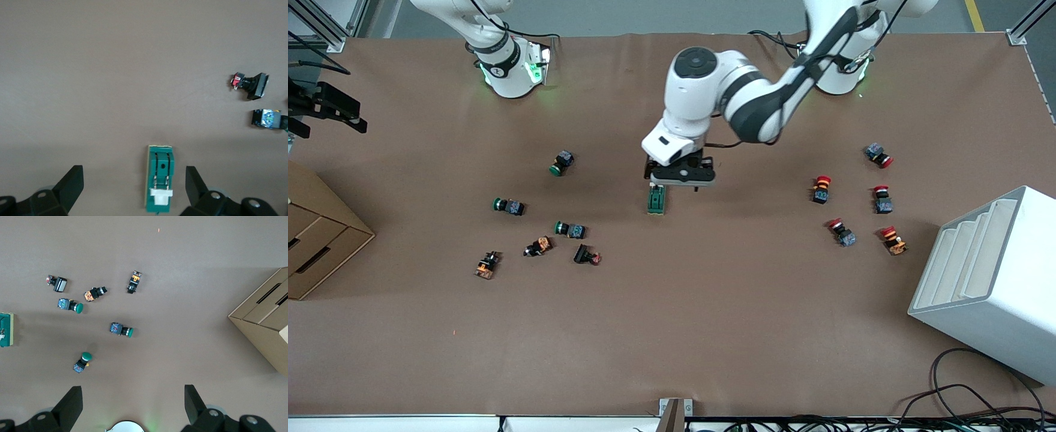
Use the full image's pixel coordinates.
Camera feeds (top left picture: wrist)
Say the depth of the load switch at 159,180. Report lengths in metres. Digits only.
0.309
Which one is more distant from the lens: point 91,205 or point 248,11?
point 248,11
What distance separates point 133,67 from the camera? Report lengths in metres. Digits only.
0.354
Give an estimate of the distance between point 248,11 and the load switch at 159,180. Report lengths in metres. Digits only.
0.407
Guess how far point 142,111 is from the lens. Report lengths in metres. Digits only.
0.352
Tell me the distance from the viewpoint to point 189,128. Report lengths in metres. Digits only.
0.360
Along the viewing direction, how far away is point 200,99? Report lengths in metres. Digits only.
0.365
